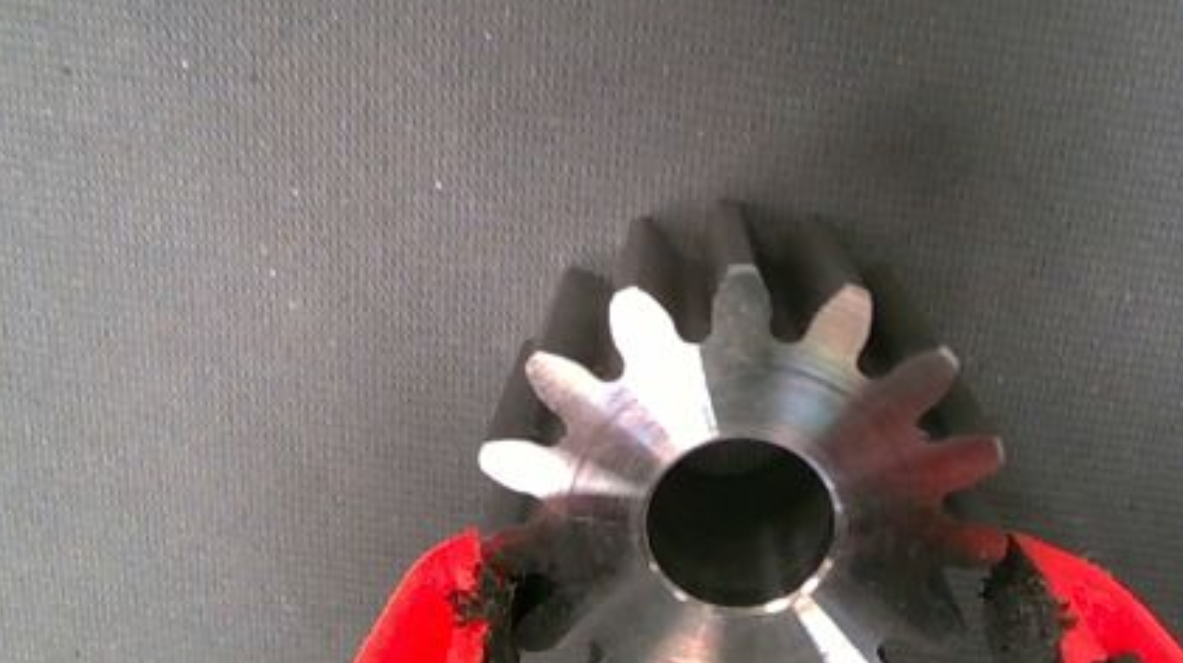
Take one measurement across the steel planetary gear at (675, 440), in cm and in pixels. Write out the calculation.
Real span ≈ 3.8 cm
Edges: (550, 318), (882, 642)
Apparent span = √((882 − 550)² + (642 − 318)²) = 464 px
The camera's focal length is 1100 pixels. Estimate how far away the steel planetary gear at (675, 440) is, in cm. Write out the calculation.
Depth = focal length × real span / apparent span = 1100 × 3.8 / 464 = 9.0 cm
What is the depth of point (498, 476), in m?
0.086
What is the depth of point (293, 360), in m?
0.107
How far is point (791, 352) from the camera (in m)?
0.082
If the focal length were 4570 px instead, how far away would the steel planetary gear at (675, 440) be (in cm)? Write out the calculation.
Depth = focal length × real span / apparent span = 4570 × 3.8 / 464 = 37.4 cm
